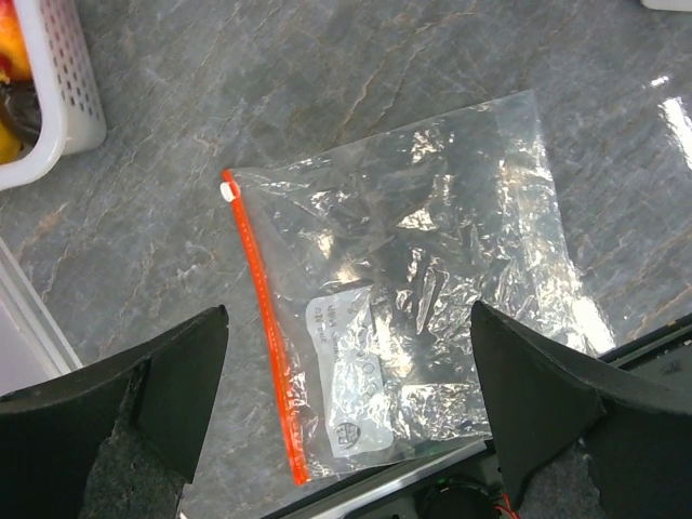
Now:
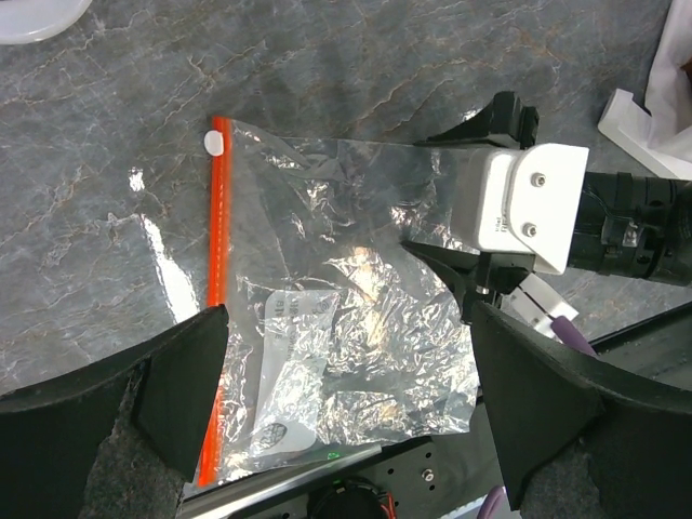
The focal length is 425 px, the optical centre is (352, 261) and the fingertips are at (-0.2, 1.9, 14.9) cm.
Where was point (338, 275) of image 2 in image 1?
[367, 272]
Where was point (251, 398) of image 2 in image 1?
[317, 402]
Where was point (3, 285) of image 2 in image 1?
[132, 337]
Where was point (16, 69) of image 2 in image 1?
[102, 191]
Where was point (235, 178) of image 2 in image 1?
[253, 214]
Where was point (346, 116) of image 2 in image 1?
[330, 127]
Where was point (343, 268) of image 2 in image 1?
[370, 264]
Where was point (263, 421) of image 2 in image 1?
[332, 422]
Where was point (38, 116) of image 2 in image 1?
[120, 216]
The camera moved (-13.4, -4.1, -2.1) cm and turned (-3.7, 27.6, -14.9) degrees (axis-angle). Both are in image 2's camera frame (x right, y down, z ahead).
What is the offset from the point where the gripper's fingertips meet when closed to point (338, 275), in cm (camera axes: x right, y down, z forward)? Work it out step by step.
Same point in image 1: (367, 272)
Lens distortion: small
Corrected for the turn = (367, 272) rotated by (3.7, -27.6, 14.9) degrees = (151, 219)
Parallax in x = 151 - 338 = -187 px
Pixels from centre = 151 - 352 = -201 px
Depth = (focal length * move right - pixels from centre * move ahead) / parallax = (425 * (-13.4) - (-201) * (-2.1)) / (-187) = (-5695 - 422.1) / (-187) = -6117.1 / (-187) = 32.7 cm
Right of the camera = (x - centre x) * depth / focal length = (338 - 352) * 32.7 / 425 = -1.1 cm
Down from the camera = (y - centre y) * depth / focal length = (275 - 261) * 32.7 / 425 = 1.1 cm
Offset = (right, down, depth) - fingertips = (-1.1, 1.1, 32.7) - (-0.2, 1.9, 14.9) = (-0.9, -0.8, 17.8) cm
Is that point where the fingertips would close? no
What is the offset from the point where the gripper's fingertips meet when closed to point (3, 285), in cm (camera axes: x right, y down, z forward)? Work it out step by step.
Same point in image 1: (132, 337)
Lens distortion: small
Corrected for the turn = (132, 337) rotated by (3.7, -27.6, 14.9) degrees = (-268, 215)
Parallax in x = -268 - 3 = -271 px
Pixels from centre = -268 - 352 = -620 px
Depth = (focal length * move right - pixels from centre * move ahead) / parallax = (425 * (-13.4) - (-620) * (-2.1)) / (-271) = (-5695 - 1302) / (-271) = -6997 / (-271) = 25.8 cm
Right of the camera: about -21.5 cm
Down from the camera: about 1.5 cm
Offset = (right, down, depth) - fingertips = (-21.5, 1.5, 25.8) - (-0.2, 1.9, 14.9) = (-21.3, -0.4, 10.9) cm
Is that point where the fingertips would close? no
